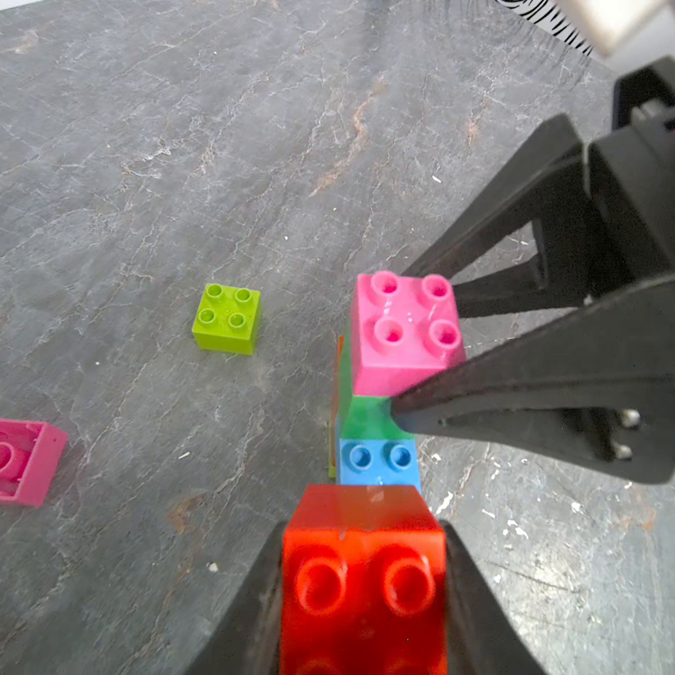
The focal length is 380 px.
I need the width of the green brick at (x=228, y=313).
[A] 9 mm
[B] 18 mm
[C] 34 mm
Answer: C
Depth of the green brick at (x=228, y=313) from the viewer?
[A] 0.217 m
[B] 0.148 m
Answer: A
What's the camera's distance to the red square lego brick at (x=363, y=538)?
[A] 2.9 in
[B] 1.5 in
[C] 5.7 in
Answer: A
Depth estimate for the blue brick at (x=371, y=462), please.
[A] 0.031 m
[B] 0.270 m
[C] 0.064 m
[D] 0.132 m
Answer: D
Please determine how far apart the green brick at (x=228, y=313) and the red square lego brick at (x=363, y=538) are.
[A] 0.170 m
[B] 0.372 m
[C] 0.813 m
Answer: A
